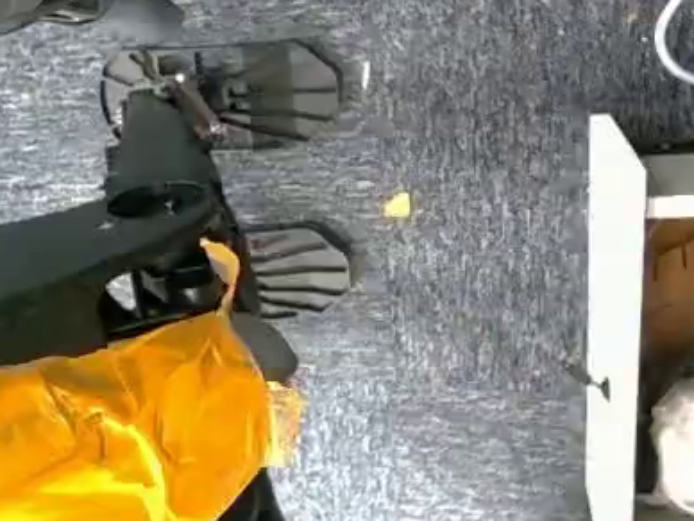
> i need the depth for point (372, 212)
[centimetres] Leave out the unit.
75.8
> How far apart, point to point, are point (437, 360) and point (446, 421)? [centimetres] Leave out the unit.
7.7
> Which one is more distant from the lens: point (18, 271) or point (437, 360)?
point (437, 360)
> Estimate the camera's range to point (446, 421). [centimetres] Leave out the unit.
85.6
> Distance between point (18, 271) and point (372, 212) please
[centimetres] Leave out the unit.
49.5
> So how far away from us is point (387, 213) in this picture? [centimetres] Leave out the unit.
75.8
